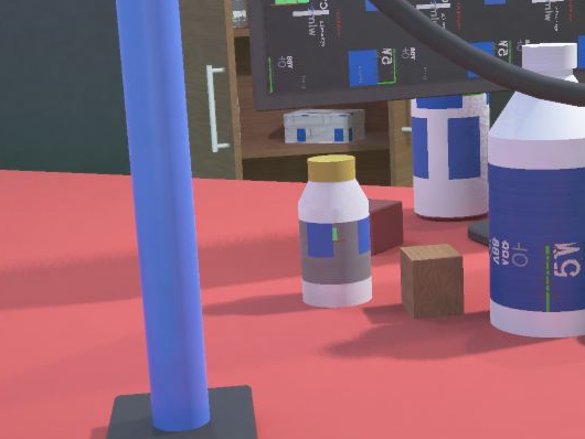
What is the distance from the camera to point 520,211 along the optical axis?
24.87 inches

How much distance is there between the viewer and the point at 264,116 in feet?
9.054

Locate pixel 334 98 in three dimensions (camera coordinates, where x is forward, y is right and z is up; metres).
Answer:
(0.771, 0.029, 0.081)

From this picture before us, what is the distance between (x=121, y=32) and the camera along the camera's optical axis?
46.3 centimetres

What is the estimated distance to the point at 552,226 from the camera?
0.626 metres

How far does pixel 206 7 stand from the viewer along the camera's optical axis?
2306 mm

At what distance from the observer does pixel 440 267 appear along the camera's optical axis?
0.685 metres

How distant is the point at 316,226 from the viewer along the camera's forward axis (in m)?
0.718

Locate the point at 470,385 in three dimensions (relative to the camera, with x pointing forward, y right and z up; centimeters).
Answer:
(56.9, 8.9, -8.3)

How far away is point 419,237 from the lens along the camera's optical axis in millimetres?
914

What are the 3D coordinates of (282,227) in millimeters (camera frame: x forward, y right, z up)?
(983, -9, -7)

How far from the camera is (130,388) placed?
0.593m
